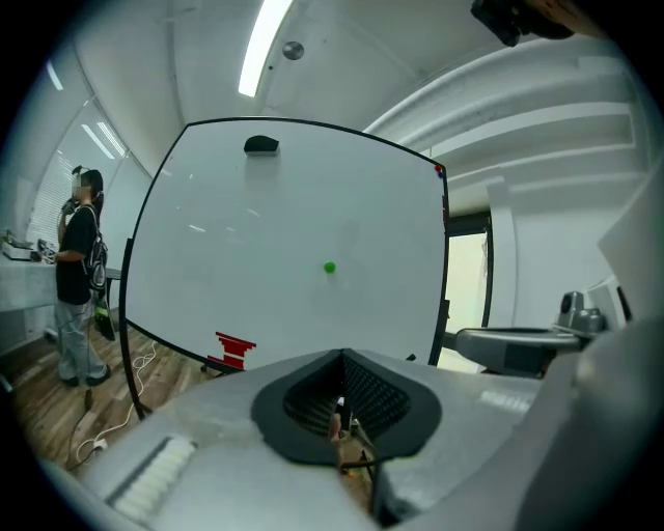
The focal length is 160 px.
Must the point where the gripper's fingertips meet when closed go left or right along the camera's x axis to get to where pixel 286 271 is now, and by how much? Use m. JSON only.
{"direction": "left", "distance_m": 0.139}

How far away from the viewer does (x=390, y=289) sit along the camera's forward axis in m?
0.453

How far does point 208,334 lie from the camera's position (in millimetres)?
371

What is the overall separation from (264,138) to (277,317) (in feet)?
1.873

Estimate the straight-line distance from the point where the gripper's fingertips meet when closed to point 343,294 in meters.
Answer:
0.324

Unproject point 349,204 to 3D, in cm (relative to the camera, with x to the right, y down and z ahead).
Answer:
(4.4, -19.1, 45.6)

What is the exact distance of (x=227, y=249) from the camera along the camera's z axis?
1.310 ft

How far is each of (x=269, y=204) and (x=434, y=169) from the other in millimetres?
651

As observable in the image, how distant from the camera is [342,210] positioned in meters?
0.452

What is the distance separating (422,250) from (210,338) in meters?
0.725

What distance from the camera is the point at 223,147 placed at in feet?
1.367

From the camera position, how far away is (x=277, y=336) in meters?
0.399

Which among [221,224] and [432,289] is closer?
[221,224]

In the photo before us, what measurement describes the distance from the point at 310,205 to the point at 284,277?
0.725ft

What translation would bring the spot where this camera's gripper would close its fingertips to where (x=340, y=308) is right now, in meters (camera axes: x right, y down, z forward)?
(0.009, 0.063, 0.319)

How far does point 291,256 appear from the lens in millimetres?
422

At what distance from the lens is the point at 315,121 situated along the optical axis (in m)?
0.470

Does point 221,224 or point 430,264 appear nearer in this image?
point 221,224

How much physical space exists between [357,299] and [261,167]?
51.3 cm

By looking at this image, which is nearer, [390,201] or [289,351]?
[289,351]

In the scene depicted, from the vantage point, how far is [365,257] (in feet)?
1.476

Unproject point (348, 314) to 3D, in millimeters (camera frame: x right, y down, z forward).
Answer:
(38, 135, 430)

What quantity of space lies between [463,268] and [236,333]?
50.65 inches

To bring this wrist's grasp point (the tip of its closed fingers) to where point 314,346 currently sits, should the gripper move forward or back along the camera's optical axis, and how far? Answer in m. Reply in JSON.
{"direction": "forward", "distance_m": 0.300}

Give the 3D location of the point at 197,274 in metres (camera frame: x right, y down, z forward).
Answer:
(-0.410, 0.021, 0.380)
